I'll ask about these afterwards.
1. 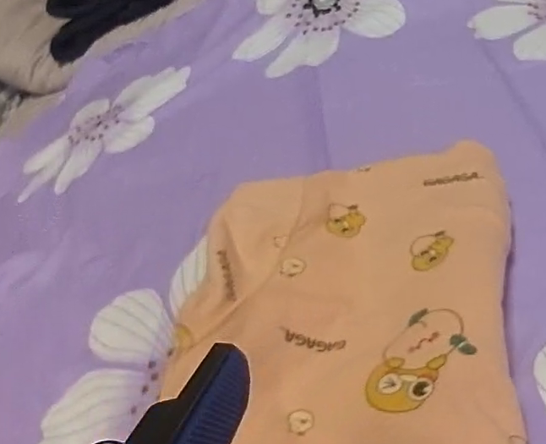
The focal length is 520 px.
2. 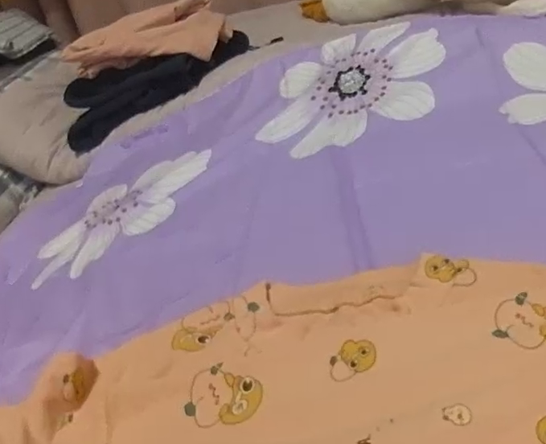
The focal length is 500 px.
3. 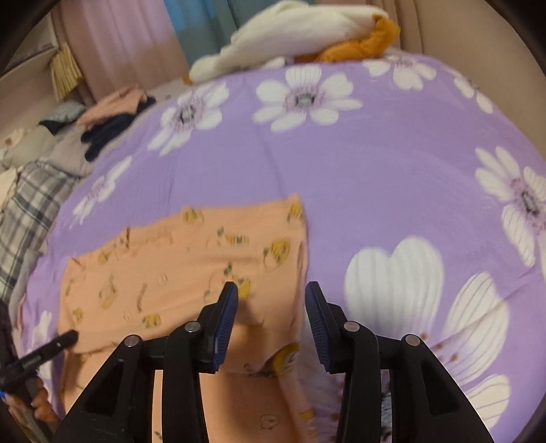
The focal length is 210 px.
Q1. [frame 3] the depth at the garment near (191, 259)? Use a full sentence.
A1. The distance from the camera to the garment near (191, 259) is 194 mm.

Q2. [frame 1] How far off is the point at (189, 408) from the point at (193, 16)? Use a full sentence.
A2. The point at (189, 408) lies at a distance from the point at (193, 16) of about 718 mm.

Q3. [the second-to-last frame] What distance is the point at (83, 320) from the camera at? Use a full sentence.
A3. In camera coordinates, the point at (83, 320) has a depth of 414 mm.

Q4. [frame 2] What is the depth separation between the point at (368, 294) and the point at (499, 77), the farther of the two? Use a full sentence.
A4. The depth gap between the point at (368, 294) and the farther point at (499, 77) is 221 mm.

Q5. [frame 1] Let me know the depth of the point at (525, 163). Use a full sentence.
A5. From where the picture was taken, the point at (525, 163) is about 312 mm away.

